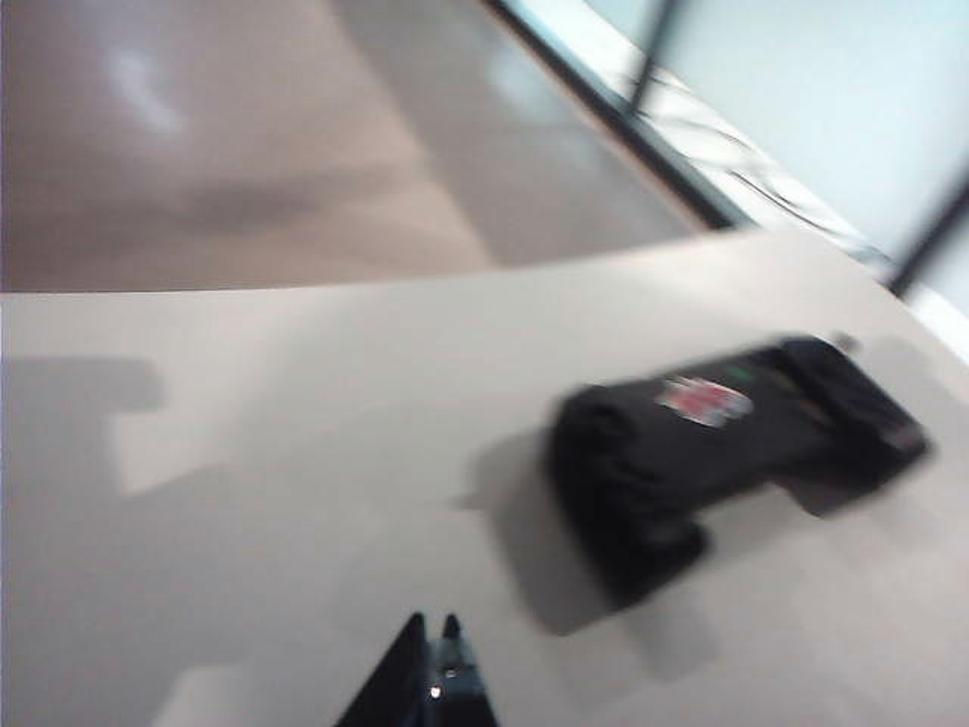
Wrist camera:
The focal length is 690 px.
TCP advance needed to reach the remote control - 25.4 cm.
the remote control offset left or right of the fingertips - Right by 13.6 cm.
